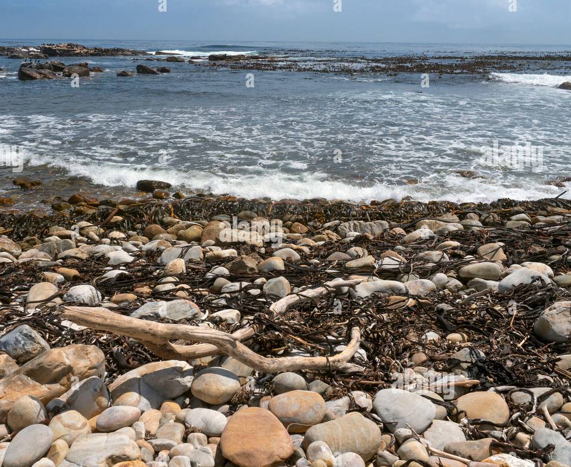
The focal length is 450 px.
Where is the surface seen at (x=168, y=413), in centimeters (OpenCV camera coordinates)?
(-69, 108, 260)

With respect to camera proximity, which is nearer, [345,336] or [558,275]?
[345,336]

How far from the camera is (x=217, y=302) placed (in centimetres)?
391

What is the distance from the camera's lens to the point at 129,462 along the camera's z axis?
6.78 feet

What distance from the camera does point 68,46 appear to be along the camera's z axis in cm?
6168

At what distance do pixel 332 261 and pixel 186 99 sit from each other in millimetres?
18681

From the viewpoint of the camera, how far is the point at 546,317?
11.6ft

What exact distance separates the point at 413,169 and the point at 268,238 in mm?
5491

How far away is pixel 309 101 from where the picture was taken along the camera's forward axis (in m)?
21.1

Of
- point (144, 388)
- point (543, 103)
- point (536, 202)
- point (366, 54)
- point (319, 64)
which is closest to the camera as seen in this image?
point (144, 388)

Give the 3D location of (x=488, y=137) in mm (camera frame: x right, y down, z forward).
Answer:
(5841, -2766, 13817)

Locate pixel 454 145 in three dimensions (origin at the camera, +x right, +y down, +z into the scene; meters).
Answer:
(4.44, -2.30, 12.56)

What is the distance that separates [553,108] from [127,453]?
22.4 m

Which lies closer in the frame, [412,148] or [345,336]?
[345,336]

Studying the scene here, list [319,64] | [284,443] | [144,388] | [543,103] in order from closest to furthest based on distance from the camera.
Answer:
[284,443], [144,388], [543,103], [319,64]

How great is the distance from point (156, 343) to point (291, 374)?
35.0 inches

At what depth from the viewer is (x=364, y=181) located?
9.53 metres

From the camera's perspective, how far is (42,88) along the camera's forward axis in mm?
25039

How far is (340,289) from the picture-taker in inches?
160

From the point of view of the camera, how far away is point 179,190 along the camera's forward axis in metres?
8.86

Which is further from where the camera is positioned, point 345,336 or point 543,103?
point 543,103

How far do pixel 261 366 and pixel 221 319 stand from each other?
0.77 metres

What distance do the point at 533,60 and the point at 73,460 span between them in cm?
6528
